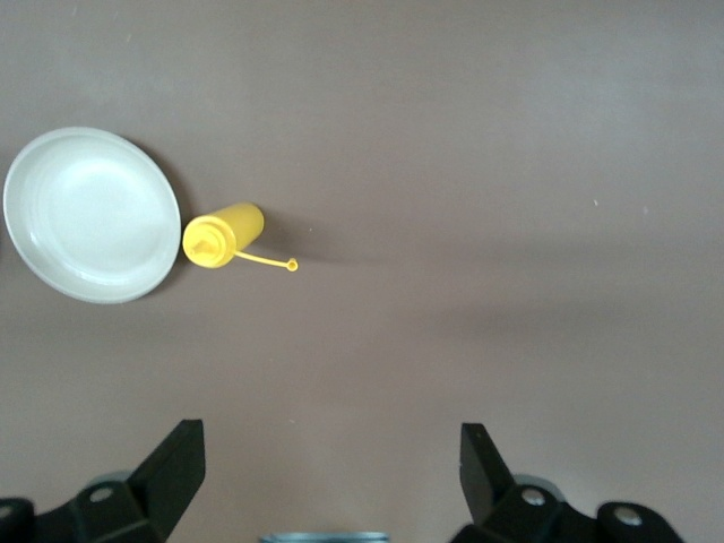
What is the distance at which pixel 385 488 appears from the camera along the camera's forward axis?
63.9 centimetres

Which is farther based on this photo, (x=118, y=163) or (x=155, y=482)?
(x=118, y=163)

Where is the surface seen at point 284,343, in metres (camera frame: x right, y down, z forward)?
(-0.105, 0.091, 0.571)

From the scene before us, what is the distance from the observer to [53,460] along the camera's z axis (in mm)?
614

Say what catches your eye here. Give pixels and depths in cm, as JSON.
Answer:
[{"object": "beige plate", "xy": [92, 214], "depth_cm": 51.6}, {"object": "yellow mustard bottle", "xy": [223, 234], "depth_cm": 39.1}]

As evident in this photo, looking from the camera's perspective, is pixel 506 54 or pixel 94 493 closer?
pixel 94 493

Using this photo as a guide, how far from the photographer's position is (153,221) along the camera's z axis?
0.519 m

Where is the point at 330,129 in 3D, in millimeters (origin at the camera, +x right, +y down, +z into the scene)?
(-39, -164, 499)

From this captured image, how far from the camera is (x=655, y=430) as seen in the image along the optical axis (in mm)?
622

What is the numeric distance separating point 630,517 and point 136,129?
55.6 cm

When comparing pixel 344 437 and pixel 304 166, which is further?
pixel 344 437

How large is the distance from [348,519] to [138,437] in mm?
328

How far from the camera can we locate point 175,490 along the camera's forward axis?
0.128m

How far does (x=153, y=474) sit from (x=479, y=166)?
47.7cm

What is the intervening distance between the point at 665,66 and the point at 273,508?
76.8 cm

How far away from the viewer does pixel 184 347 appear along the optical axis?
571 mm

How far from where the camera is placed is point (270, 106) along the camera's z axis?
491 mm

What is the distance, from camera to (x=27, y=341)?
56.4 cm
